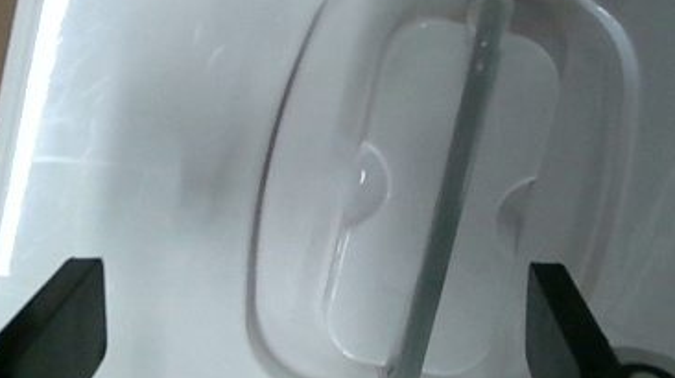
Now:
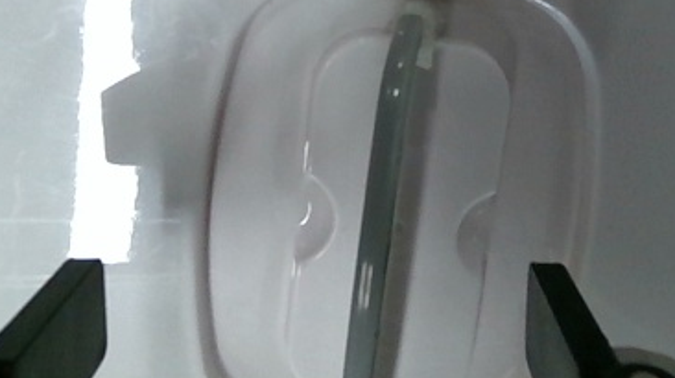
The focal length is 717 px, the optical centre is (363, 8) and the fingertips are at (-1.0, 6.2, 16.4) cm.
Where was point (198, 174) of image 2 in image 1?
[262, 135]
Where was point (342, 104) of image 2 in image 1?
[405, 81]
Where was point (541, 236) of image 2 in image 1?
[569, 225]
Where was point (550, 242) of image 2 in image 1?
[576, 231]
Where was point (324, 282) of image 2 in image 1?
[368, 249]
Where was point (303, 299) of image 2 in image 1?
[347, 265]
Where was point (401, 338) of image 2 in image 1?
[436, 312]
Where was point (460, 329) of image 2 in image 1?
[490, 306]
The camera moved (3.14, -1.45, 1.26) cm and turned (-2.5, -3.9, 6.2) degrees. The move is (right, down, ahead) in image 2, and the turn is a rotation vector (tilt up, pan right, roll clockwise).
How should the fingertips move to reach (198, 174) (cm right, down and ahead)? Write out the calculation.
Same point in image 1: (262, 135)
Lens distortion: small
With the camera's turn undone = (262, 135) rotated by (2.5, 3.9, -6.2) degrees = (324, 110)
Parallax in x = 324 - 198 = 126 px
Pixels from centre = 324 - 363 = -39 px
Depth = (focal length * move right - pixels from centre * move ahead) / parallax = (717 * 3.14 - (-39) * 1.26) / 126 = (2251.38 - (-49.14)) / 126 = 2300.52 / 126 = 18.3 cm
Right of the camera = (x - centre x) * depth / focal length = (198 - 363) * 18.3 / 717 = -4.2 cm
Down from the camera = (y - centre y) * depth / focal length = (174 - 8) * 18.3 / 717 = 4.2 cm
Offset = (right, down, depth) - fingertips = (-4.2, 4.2, 18.3) - (-1.0, 6.2, 16.4) = (-3.2, -2.0, 1.9) cm
Is that point where the fingertips would close? no
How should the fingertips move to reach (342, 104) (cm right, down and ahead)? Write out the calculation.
Same point in image 1: (405, 81)
Lens distortion: small
With the camera's turn undone = (405, 81) rotated by (2.5, 3.9, -6.2) degrees = (460, 42)
Parallax in x = 460 - 342 = 118 px
Pixels from centre = 460 - 363 = 97 px
Depth = (focal length * move right - pixels from centre * move ahead) / parallax = (717 * 3.14 - 97 * 1.26) / 118 = (2251.38 - 122.22) / 118 = 2129.16 / 118 = 18.0 cm
Right of the camera = (x - centre x) * depth / focal length = (342 - 363) * 18.0 / 717 = -0.5 cm
Down from the camera = (y - centre y) * depth / focal length = (104 - 8) * 18.0 / 717 = 2.4 cm
Offset = (right, down, depth) - fingertips = (-0.5, 2.4, 18.0) - (-1.0, 6.2, 16.4) = (0.5, -3.8, 1.6) cm
Is that point where the fingertips would close? no
